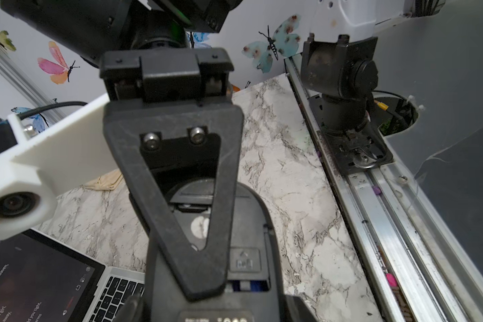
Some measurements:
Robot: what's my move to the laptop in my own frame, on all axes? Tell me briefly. 27.8cm left, 18.9cm down and 13.2cm forward in the gripper frame.
